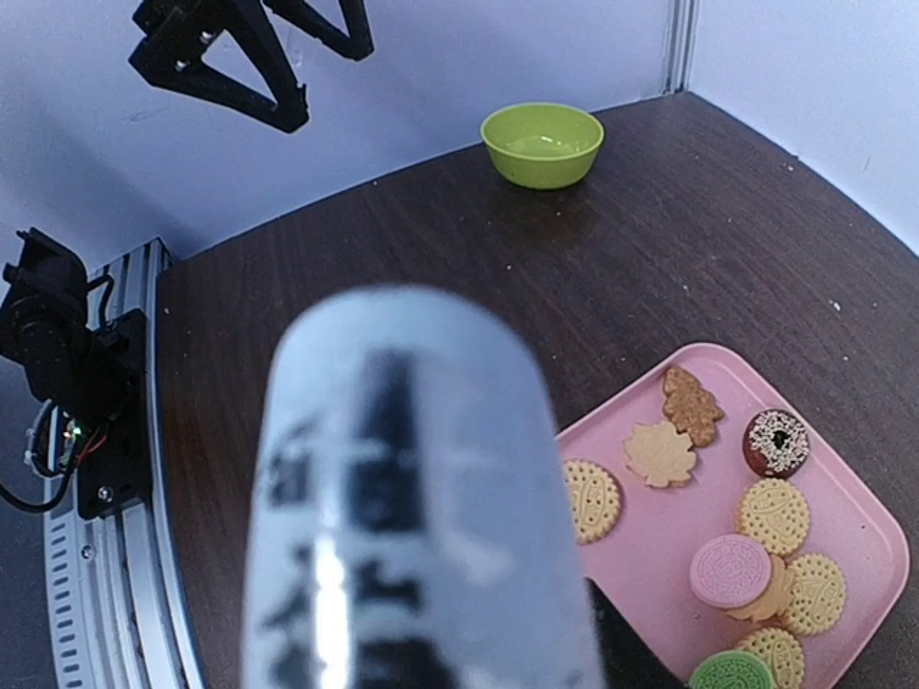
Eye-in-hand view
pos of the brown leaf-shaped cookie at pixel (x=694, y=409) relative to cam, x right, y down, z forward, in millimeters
(139, 42, 274)
